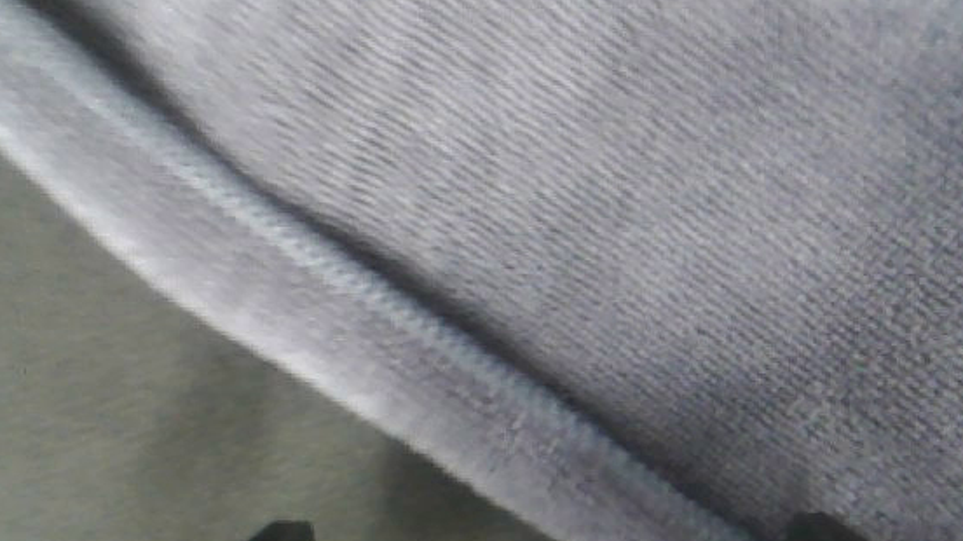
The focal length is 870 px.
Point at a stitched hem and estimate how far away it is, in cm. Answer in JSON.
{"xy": [508, 384], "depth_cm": 12.9}
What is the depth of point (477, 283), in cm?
12.9
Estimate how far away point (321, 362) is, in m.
0.131
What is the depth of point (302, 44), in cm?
12.3
